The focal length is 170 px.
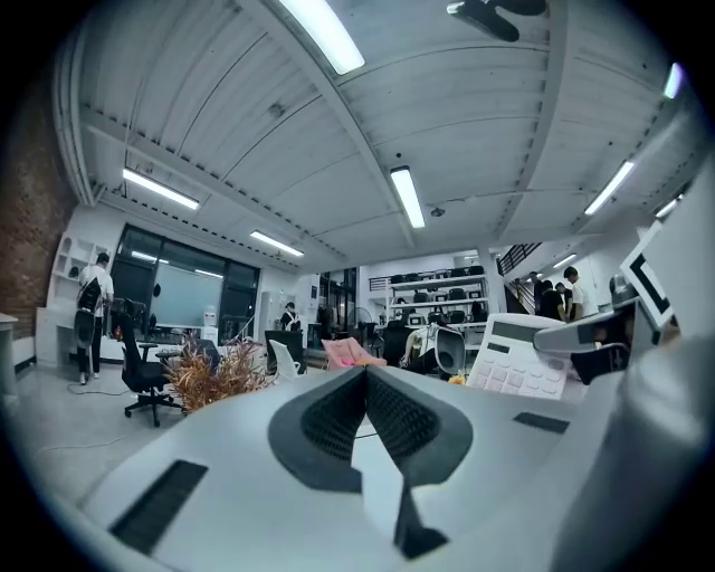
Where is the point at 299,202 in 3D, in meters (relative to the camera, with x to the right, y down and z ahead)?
(-0.930, -1.260, 2.374)

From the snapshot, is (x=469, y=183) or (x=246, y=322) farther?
(x=246, y=322)

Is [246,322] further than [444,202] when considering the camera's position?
Yes

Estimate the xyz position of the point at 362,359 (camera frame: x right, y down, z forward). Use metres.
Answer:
(0.030, 1.042, 2.232)

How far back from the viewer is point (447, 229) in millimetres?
3054

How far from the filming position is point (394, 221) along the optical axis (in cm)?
288.4

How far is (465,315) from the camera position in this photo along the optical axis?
2851 mm

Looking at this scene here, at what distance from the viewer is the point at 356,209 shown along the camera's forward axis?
258.0cm

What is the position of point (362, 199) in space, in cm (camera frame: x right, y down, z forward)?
(3.2, -126.0, 234.4)

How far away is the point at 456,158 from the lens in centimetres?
152.5

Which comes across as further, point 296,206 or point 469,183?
point 296,206

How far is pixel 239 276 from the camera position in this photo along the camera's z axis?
3.747 meters

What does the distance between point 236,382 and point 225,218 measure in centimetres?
352.6

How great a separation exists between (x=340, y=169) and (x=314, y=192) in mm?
560

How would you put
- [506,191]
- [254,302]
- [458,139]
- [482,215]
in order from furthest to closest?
[254,302], [482,215], [506,191], [458,139]

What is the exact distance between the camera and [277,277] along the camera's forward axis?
13.776 feet

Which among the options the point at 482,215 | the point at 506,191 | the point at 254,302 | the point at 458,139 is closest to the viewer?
the point at 458,139

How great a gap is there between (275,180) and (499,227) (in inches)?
157.38

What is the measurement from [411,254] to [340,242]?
1625 mm

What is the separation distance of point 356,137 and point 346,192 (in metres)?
1.025

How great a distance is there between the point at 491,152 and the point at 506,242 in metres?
2.347

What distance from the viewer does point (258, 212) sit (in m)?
2.281

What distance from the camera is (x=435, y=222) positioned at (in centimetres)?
285.1
